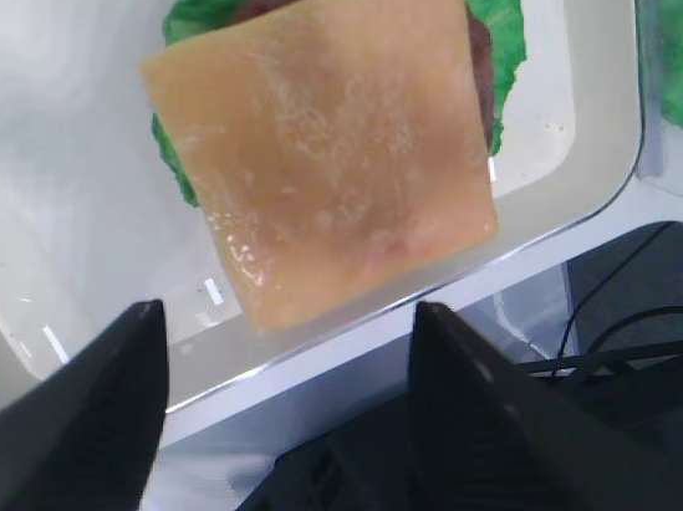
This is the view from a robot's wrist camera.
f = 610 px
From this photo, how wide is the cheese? approximately 8.1 centimetres
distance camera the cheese approximately 16.0 centimetres
